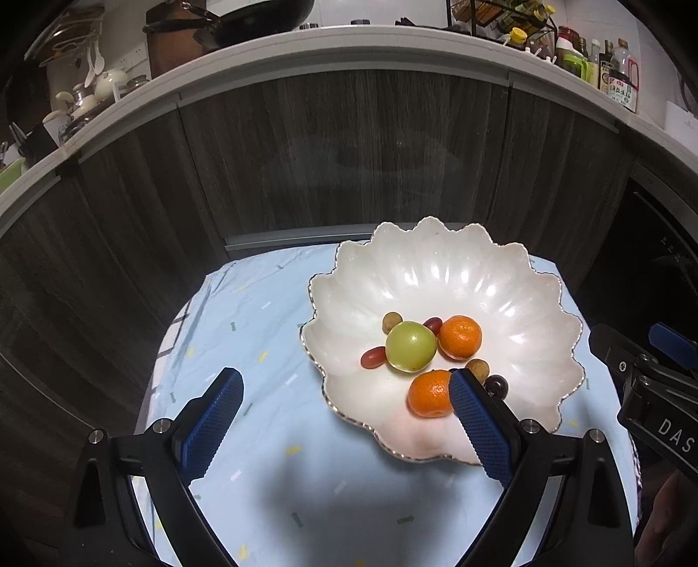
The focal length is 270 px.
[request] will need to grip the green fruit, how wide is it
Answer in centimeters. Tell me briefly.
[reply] Approximately 4.6 cm.
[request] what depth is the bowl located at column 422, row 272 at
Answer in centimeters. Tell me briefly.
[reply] 33.0 cm, roughly.
